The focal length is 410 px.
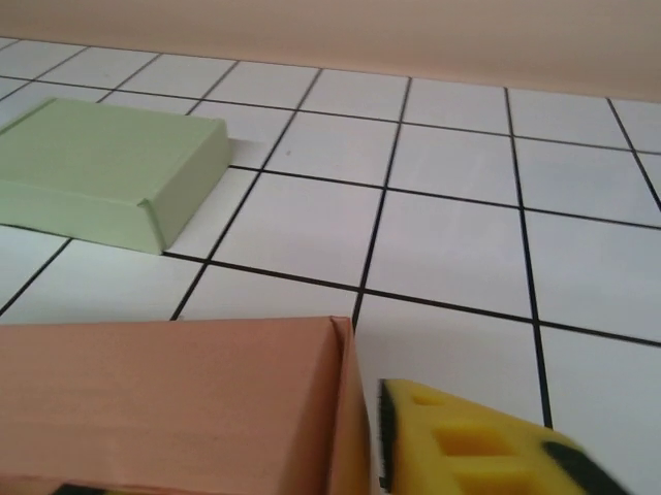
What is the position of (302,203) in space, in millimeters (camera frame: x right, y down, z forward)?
(-21, -35, 299)

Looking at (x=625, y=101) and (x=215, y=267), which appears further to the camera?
(x=625, y=101)

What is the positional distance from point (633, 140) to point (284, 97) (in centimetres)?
32.3

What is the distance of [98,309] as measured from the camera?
234mm

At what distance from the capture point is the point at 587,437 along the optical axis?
18.3cm

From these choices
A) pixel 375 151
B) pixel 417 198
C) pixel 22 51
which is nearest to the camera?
pixel 417 198

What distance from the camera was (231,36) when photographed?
49.2cm

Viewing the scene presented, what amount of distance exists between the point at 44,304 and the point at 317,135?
24.1cm

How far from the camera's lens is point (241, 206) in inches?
11.66

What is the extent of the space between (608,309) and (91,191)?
0.314 m

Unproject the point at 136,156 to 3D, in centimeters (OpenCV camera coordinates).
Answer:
(-12.9, -6.4, 27.0)

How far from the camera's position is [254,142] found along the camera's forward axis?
0.354m

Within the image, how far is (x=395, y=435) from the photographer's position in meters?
0.072

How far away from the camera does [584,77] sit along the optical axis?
431mm

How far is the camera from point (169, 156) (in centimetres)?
27.0

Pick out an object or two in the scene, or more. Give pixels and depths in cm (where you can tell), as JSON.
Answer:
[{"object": "box panel", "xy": [176, 402]}, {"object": "finished green box", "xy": [99, 175], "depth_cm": 25.6}]

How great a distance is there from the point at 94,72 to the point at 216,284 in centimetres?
35.9

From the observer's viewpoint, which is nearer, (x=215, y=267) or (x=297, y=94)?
(x=215, y=267)
